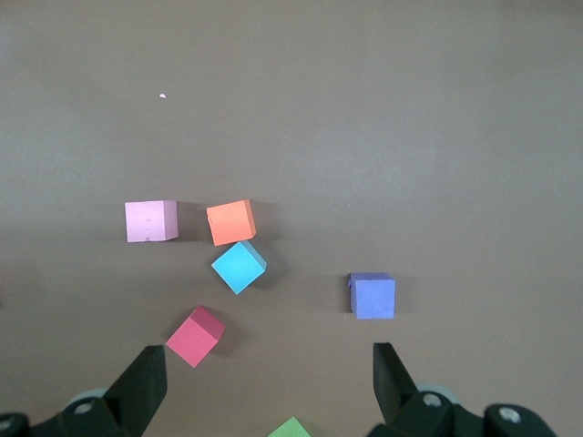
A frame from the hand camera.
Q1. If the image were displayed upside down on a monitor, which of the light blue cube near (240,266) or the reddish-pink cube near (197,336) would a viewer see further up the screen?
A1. the reddish-pink cube

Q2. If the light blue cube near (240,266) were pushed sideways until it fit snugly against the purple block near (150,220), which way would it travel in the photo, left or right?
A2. left

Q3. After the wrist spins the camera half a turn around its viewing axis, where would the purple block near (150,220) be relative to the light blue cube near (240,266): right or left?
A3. right

